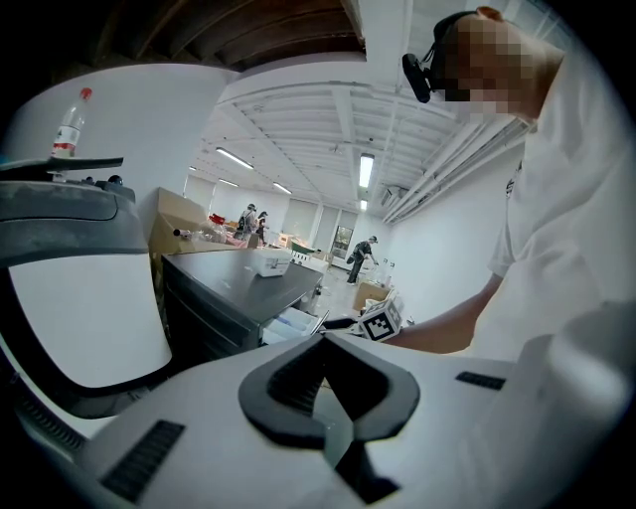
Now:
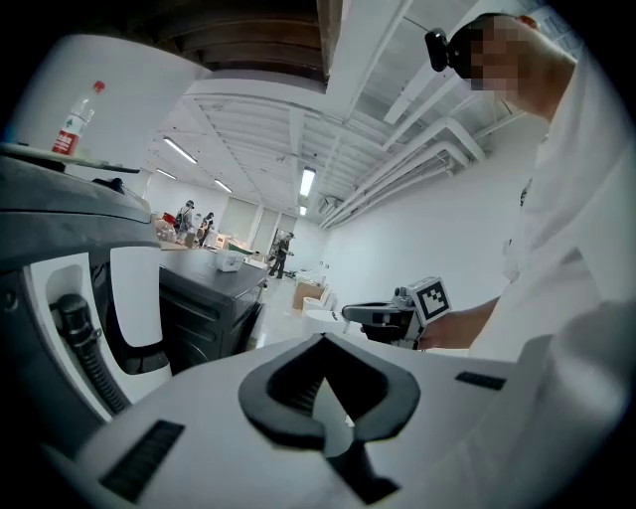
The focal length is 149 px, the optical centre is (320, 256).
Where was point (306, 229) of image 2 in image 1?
[368, 224]
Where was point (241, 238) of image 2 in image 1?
[303, 236]
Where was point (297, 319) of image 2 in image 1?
hidden
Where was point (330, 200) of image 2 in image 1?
[393, 190]
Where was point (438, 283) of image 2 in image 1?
moved
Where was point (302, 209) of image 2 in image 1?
[363, 203]
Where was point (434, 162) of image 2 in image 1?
[515, 128]
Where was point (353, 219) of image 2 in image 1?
[421, 209]
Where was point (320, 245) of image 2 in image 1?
[384, 241]
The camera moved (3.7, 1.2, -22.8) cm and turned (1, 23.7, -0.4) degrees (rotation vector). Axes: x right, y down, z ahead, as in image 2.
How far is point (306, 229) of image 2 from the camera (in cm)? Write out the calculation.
In image 1: (368, 224)
Lens distortion: small
Without the rotation = (368, 224) rotated by (-1, -23.7, 0.4) degrees = (305, 228)
Shift in x = 305 - 306 = -1 px, too small to triangulate
Depth ~ 460.1 cm
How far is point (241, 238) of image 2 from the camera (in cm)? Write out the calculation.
In image 1: (303, 236)
Lens distortion: small
Without the rotation = (303, 236) rotated by (-1, -23.7, 0.4) degrees = (234, 236)
Shift in x = 234 - 241 = -7 px, too small to triangulate
Depth ~ 430.1 cm
